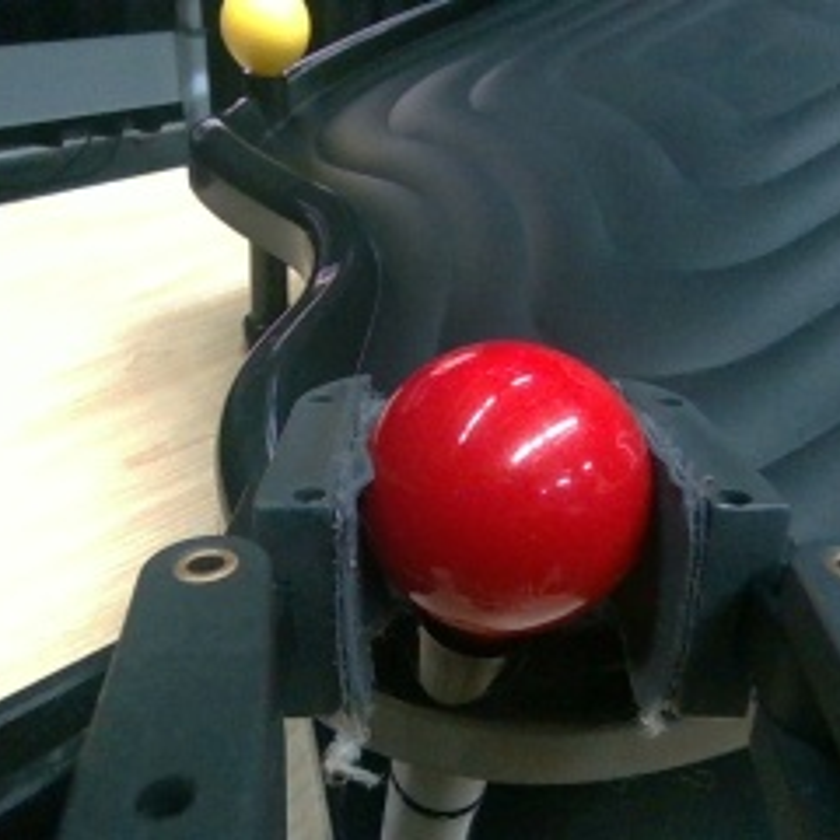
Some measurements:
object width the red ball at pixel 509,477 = 1.2 in.
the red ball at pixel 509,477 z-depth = 3.0 in.
